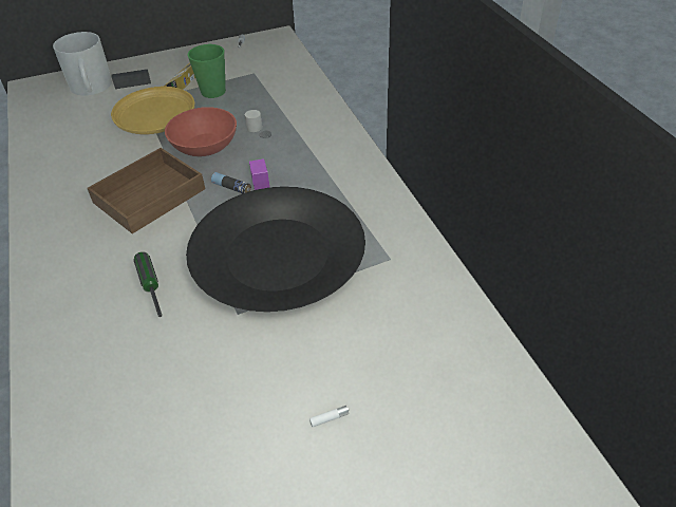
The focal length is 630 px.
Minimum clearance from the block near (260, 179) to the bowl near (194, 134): 67 mm
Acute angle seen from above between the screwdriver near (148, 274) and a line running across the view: 66 deg
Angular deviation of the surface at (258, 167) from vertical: 89 deg
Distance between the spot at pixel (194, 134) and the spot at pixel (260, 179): 198 mm
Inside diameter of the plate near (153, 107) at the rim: 144 mm
